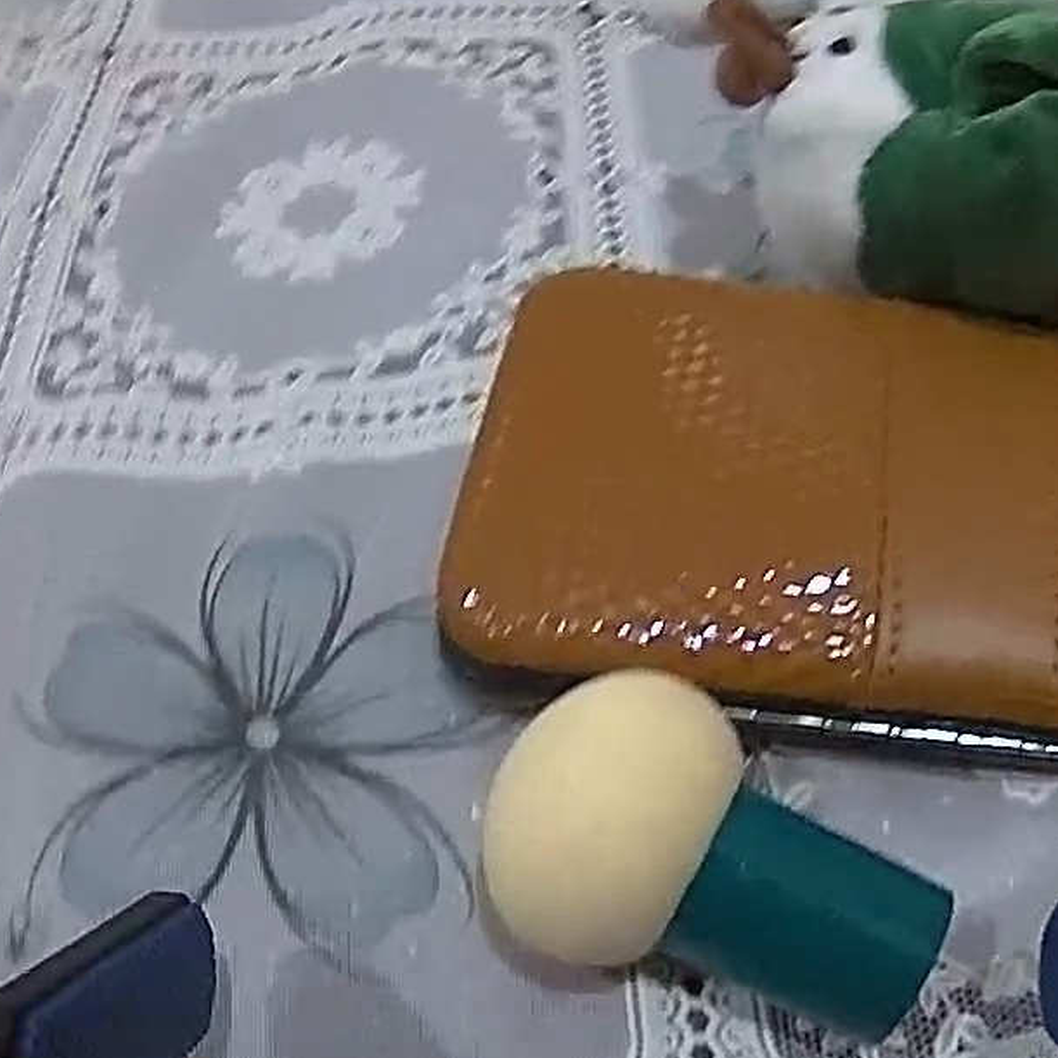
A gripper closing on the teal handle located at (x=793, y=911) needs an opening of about 2.1 cm.
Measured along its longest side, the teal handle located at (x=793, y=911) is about 3.0 cm.
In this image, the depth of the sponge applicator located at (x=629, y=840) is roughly 14.9 cm.
